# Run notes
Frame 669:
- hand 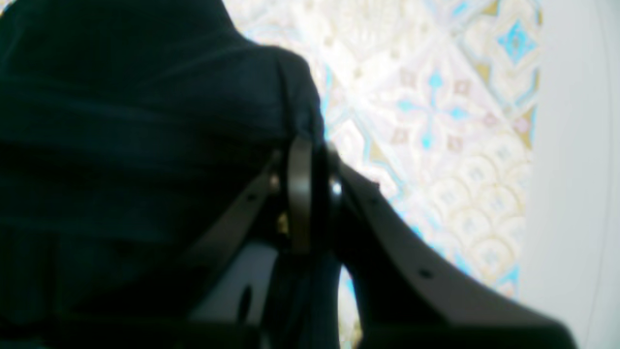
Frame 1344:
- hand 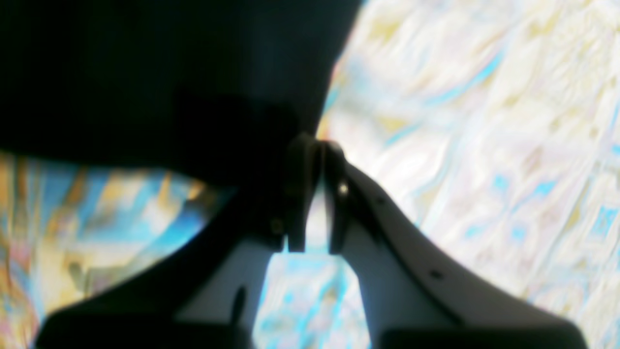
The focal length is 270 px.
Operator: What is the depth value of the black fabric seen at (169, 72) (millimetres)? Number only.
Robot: 100
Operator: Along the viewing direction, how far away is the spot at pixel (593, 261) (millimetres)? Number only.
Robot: 188
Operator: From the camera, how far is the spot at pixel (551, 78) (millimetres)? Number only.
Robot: 132
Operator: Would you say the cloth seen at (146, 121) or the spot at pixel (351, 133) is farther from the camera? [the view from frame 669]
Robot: spot at pixel (351, 133)
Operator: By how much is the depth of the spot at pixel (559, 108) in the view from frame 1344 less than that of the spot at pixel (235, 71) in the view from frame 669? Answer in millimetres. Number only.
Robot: 40
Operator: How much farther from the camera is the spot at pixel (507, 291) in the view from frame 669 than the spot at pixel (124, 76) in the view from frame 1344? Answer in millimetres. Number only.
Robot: 107
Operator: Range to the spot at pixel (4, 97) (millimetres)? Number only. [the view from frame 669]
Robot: 158
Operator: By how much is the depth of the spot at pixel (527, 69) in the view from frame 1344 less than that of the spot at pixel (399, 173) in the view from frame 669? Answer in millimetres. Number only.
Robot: 74
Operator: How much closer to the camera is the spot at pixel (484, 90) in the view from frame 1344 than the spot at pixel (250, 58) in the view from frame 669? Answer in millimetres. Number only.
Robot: 53
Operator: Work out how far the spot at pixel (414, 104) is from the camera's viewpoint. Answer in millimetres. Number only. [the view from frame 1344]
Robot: 123
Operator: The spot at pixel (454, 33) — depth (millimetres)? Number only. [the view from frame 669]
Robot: 216
